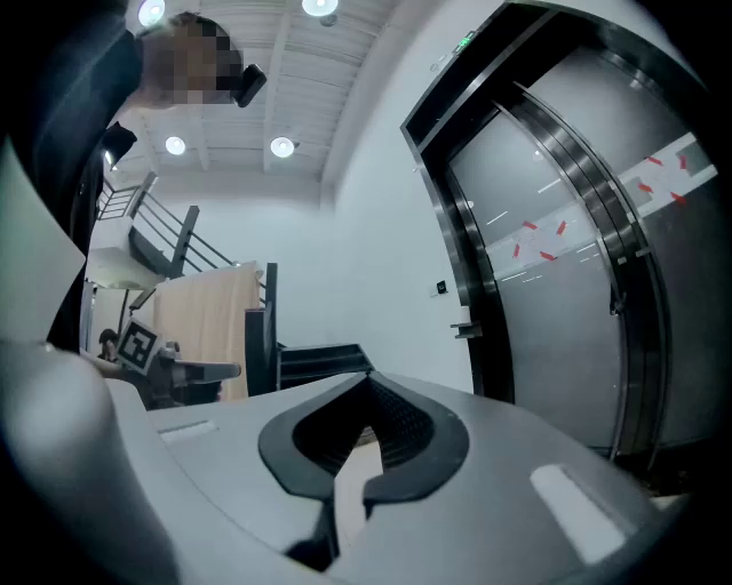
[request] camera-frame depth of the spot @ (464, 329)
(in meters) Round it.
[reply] 1.0 meters
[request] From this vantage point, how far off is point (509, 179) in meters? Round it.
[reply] 0.9 meters
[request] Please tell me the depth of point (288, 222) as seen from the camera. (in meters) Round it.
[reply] 4.1 meters
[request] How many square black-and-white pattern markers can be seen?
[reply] There is one square black-and-white marker.
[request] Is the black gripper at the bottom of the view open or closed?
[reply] Closed, with the tips touching
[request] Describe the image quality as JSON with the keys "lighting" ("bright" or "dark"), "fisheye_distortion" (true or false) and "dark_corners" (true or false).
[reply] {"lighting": "bright", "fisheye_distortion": true, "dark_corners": true}
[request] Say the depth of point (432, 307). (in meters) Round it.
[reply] 1.3 meters
